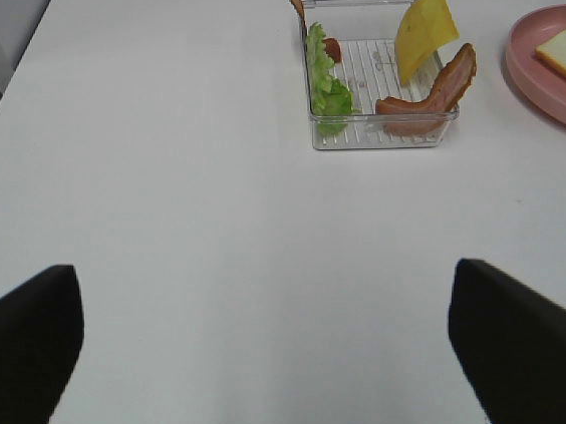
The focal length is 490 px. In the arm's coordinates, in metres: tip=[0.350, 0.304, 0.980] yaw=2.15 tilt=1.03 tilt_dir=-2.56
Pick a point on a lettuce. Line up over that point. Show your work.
Lettuce: at (330, 95)
Spot straight below the gripper: below the picture
Offset right in the picture ≈ 0.067 m
Offset up in the picture ≈ 0.299 m
Picture right, in the arm's axes = (cos(yaw), sin(yaw)) = (cos(2.15), sin(2.15)) = (-0.547, 0.837)
Picture up, in the arm's axes = (-sin(yaw), cos(yaw)) = (-0.837, -0.547)
Move = offset right × picture right + offset up × picture up = 0.067 × (-0.547, 0.837) + 0.299 × (-0.837, -0.547) = (-0.287, -0.107) m
New position = tip + move = (0.350, 0.304) + (-0.287, -0.107) = (0.063, 0.197) m
Distance to move = √((-0.287)² + (-0.107)²) = 0.306 m
Lined up before the move (within 0.02 m)? 0.306 ≥ 0.02, so no
